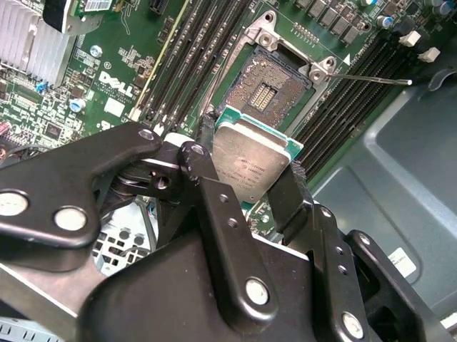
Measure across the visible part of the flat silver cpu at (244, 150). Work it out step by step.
Actual size ~ 4.3 cm
Endpoints: (214, 127), (278, 178)
Size in pixels = sqrt((278 - 214)**2 + (178 - 127)**2) = 82 px
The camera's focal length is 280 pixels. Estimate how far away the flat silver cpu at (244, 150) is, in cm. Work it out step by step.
Distance from the camera = focal length * actual size / size in pixels = 280 * 4.3 / 82 = 14.7 cm
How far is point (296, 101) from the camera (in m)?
0.221
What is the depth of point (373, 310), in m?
0.097
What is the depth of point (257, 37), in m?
0.194
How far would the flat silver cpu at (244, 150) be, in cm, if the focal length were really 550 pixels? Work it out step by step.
Distance from the camera = focal length * actual size / size in pixels = 550 * 4.3 / 82 = 28.8 cm
